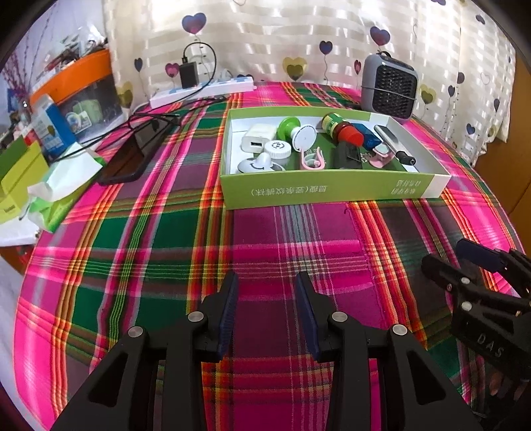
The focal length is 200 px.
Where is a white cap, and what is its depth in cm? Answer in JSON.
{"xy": [279, 150], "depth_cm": 18.5}
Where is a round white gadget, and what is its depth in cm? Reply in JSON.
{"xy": [262, 163], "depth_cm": 16.2}
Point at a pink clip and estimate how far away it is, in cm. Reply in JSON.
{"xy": [312, 162], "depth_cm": 18.4}
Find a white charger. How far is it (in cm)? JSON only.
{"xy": [259, 135], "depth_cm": 20.1}
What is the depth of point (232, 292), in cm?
9.9
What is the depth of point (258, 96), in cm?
36.4
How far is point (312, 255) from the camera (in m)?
0.139
